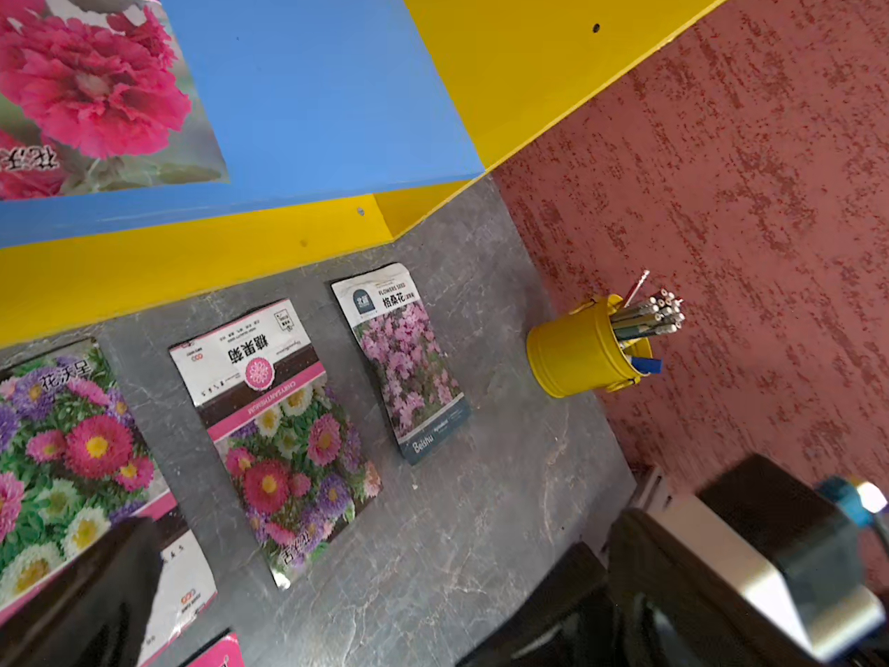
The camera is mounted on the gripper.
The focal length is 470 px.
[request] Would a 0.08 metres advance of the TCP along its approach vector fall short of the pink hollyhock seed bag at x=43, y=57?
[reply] Yes
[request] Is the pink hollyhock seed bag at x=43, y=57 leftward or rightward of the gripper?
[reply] Left
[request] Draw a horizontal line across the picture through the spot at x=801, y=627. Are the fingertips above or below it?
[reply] Above
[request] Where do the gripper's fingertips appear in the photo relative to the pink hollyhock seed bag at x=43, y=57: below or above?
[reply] Below
